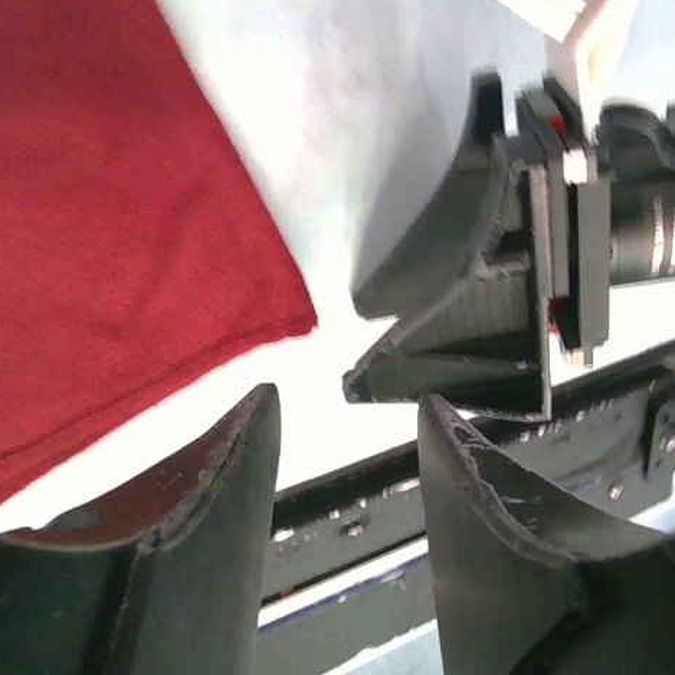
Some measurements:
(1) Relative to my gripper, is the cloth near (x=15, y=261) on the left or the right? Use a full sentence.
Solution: For alignment with the cloth near (x=15, y=261), the direction of travel is left.
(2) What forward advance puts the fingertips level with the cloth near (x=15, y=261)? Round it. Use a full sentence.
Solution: The forward distance from the fingertips along the gripper's pointing direction to the cloth near (x=15, y=261) is 9 centimetres.
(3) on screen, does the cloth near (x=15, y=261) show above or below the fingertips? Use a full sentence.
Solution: In the image, the cloth near (x=15, y=261) is above the fingertips.
